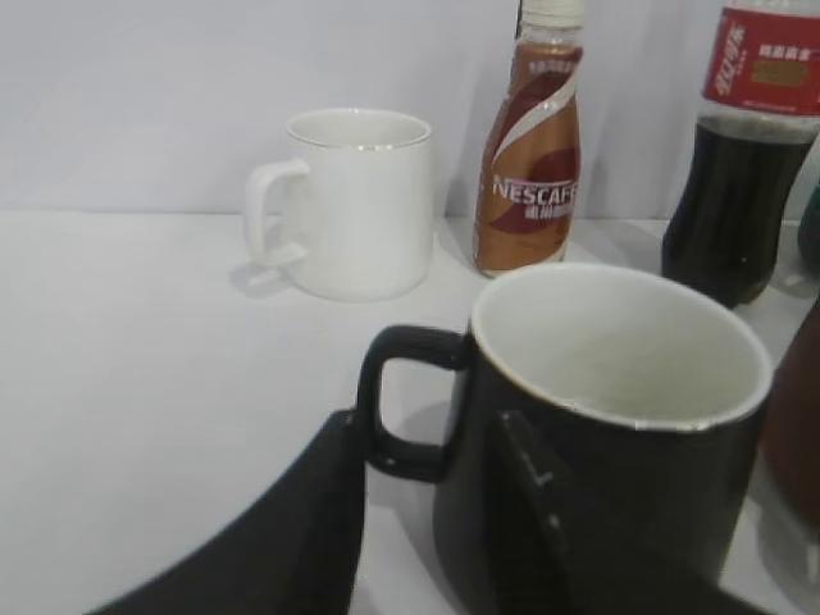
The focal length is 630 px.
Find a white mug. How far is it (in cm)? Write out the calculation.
Location: (351, 204)
Endpoints: (244, 205), (433, 205)
Size in pixels = 433 - 244 = 189 px
True size ≈ 10.6 cm
Distance = focal length * true size / size in pixels = 630 * 10.6 / 189 = 35.3 cm
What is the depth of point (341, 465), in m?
0.09
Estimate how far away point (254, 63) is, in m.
0.41
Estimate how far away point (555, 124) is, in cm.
34.0
